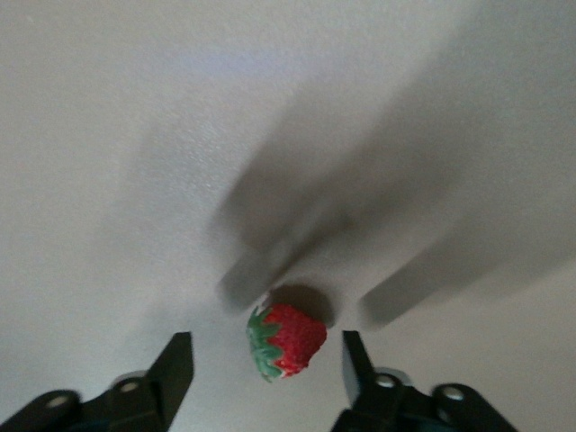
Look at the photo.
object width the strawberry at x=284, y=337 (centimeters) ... 3.6
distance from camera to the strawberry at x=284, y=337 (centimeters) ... 15.4
